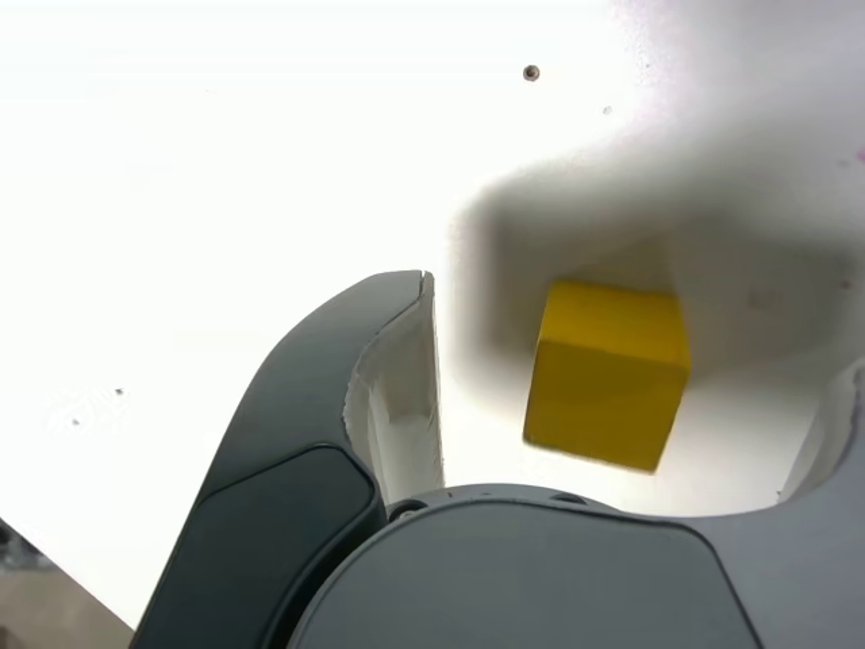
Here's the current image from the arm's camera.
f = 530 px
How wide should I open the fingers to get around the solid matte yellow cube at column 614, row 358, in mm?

40 mm

